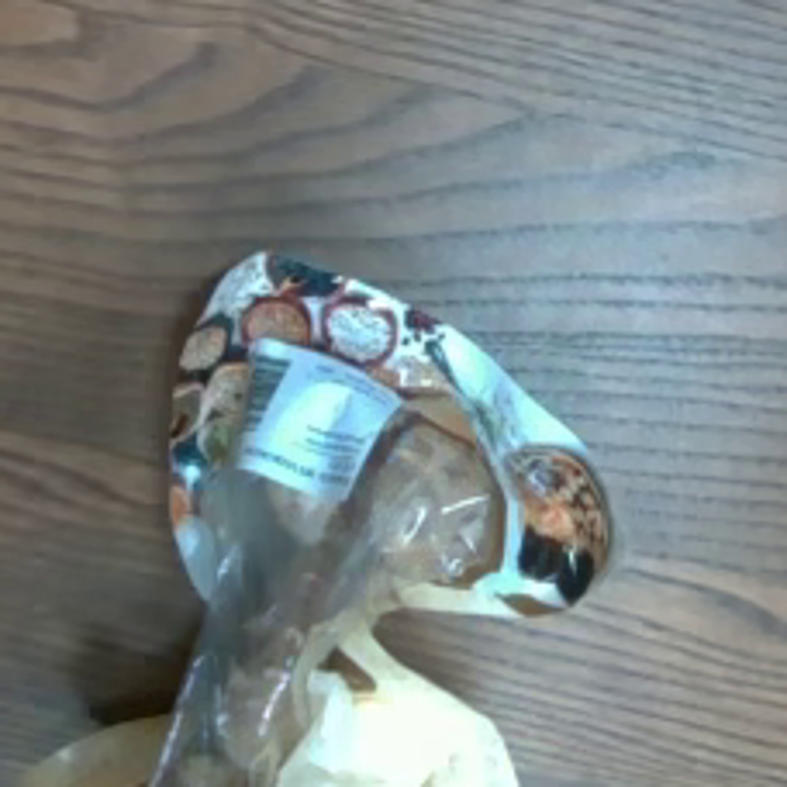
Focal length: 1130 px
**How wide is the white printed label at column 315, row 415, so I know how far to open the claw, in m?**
0.033m

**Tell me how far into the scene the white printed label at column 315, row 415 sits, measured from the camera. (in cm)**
29.0cm

